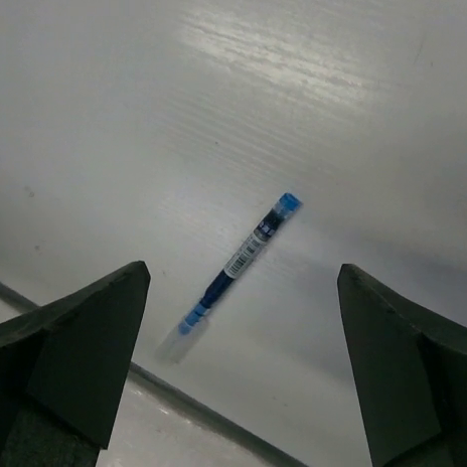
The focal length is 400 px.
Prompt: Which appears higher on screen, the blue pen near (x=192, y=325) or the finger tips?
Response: the finger tips

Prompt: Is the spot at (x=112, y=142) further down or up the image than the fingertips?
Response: up

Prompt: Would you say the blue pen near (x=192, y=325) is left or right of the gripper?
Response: left

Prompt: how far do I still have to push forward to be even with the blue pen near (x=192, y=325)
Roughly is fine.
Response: 0.03 m

